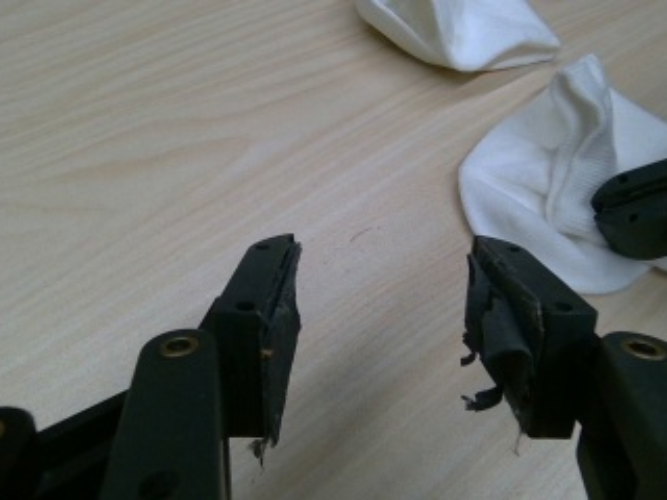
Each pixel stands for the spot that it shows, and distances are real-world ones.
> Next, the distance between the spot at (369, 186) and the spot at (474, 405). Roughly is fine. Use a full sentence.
The straight-line distance between the spot at (369, 186) and the spot at (474, 405) is 0.08 metres.
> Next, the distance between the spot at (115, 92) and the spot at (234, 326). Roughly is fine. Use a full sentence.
The straight-line distance between the spot at (115, 92) and the spot at (234, 326) is 0.16 metres.
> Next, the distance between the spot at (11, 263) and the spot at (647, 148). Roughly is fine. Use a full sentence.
The straight-line distance between the spot at (11, 263) and the spot at (647, 148) is 0.24 metres.
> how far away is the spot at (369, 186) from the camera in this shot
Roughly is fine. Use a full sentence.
The camera sees the spot at (369, 186) at a depth of 0.17 metres.
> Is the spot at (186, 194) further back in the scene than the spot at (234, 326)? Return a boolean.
true
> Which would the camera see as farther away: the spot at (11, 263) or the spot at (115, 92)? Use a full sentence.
Measured from the camera, the farther of the spot at (11, 263) and the spot at (115, 92) is the spot at (115, 92).
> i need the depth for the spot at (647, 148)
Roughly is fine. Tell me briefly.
The spot at (647, 148) sits 0.18 metres from the camera.
